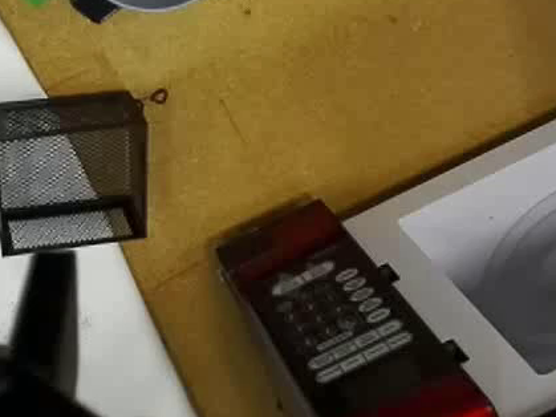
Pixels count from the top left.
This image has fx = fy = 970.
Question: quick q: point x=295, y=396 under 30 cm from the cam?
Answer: no

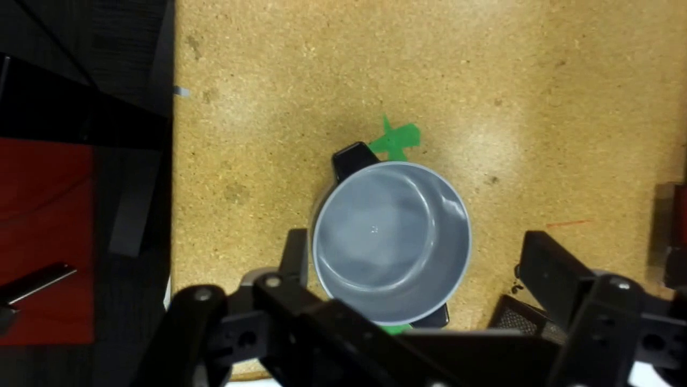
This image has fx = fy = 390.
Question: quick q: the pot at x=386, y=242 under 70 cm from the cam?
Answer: yes

